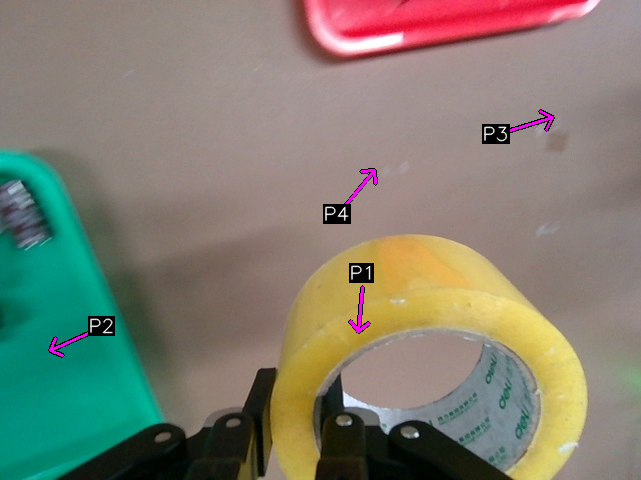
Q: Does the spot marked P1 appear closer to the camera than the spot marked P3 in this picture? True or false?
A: true
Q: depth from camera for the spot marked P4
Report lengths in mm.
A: 420 millimeters
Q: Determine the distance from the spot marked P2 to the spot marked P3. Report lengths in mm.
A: 608 millimeters
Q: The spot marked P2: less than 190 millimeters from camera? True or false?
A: false
